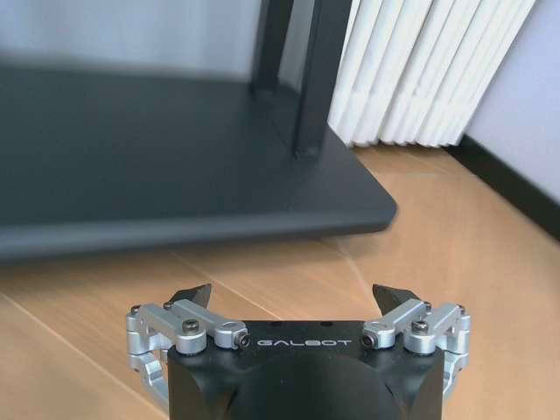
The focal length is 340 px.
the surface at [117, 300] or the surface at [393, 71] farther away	surface at [393, 71]
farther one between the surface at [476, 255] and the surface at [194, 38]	surface at [194, 38]
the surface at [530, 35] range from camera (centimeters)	64.9
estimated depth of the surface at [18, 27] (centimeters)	55.7
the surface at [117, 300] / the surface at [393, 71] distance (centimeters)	58.1
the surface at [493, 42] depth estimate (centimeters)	64.0
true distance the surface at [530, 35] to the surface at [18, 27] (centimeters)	91.2
